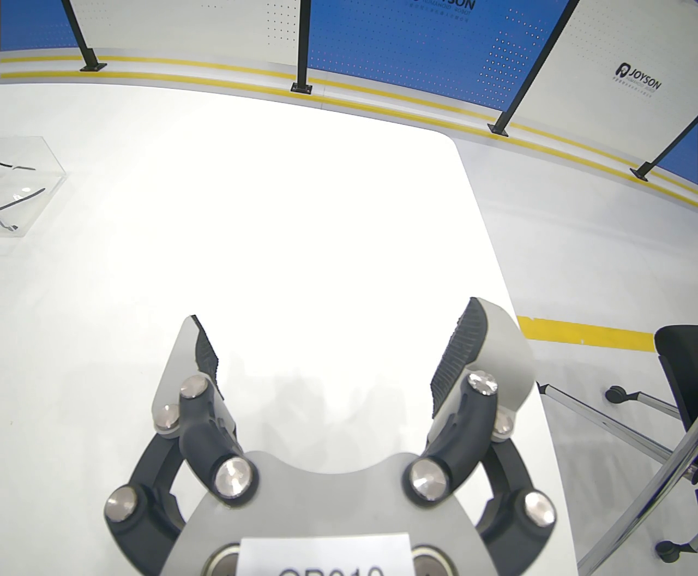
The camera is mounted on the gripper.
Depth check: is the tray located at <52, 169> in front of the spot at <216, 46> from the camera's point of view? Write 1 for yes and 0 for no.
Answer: 1
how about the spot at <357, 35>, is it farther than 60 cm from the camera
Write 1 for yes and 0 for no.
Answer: 1
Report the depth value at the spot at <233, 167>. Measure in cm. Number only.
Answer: 30.0
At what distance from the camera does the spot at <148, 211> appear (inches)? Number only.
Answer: 9.8
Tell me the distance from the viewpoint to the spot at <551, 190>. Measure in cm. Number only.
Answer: 165.8
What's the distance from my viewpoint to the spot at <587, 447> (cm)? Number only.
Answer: 75.0
